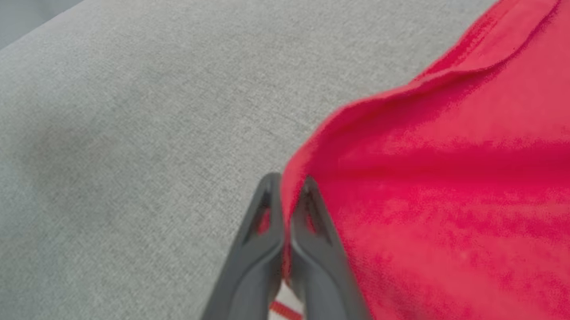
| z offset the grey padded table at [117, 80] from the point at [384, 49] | 0.071 m |
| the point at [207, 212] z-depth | 0.176 m |
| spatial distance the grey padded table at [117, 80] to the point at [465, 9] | 0.234 m |
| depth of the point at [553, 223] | 0.115 m |
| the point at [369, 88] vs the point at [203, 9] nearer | the point at [369, 88] |
